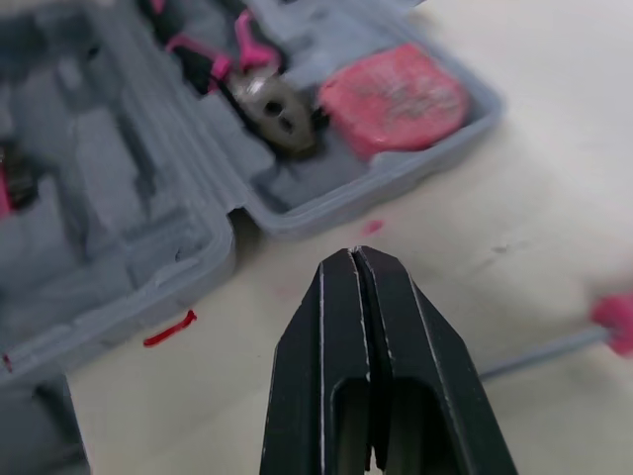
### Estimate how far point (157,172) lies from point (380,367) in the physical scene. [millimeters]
130 millimeters.

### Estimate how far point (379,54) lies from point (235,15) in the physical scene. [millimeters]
92 millimeters.

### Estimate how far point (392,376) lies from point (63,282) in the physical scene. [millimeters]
125 millimeters.

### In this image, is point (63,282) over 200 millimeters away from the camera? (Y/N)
N.

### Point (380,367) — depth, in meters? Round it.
0.06 meters.

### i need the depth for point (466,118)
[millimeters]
171 millimeters.

